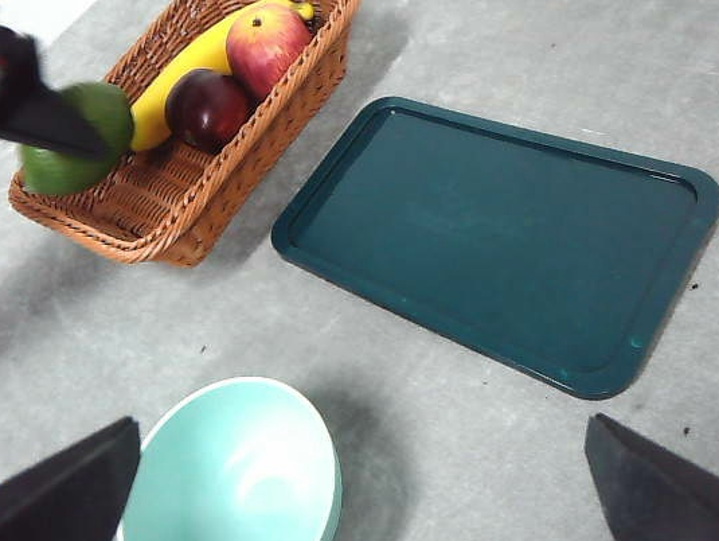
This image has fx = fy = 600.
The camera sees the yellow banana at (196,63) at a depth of 20.7 inches.
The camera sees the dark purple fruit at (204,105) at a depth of 18.6 inches.
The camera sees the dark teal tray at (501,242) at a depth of 15.4 inches.
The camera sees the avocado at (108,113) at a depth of 17.1 inches.
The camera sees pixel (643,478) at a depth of 3.9 inches.
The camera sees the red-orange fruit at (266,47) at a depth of 18.9 inches.
